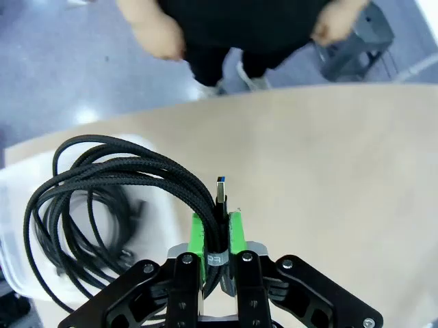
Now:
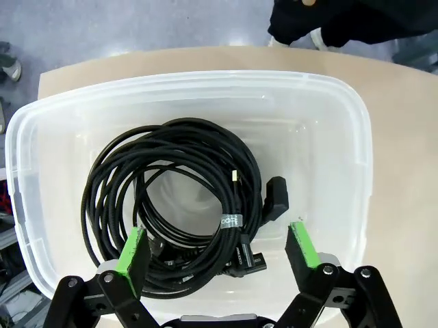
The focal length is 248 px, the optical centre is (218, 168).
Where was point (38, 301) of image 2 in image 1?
out of view
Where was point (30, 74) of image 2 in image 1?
[5, 141]
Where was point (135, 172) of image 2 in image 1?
[60, 208]
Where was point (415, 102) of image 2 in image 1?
[257, 120]
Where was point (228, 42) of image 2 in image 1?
[167, 93]
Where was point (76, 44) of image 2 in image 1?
[40, 112]
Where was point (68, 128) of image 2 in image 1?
[24, 186]
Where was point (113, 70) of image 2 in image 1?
[47, 146]
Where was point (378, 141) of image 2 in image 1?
[224, 159]
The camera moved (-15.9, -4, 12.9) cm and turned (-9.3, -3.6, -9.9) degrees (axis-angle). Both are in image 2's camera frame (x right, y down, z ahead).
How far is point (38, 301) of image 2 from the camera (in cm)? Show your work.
Same point in image 1: out of view, so can't triangulate
Depth by eye ≈ 111.8 cm
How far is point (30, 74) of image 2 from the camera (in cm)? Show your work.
Same point in image 1: (5, 141)
Lens distortion: too large to triangulate
Depth by eye ≈ 125.7 cm
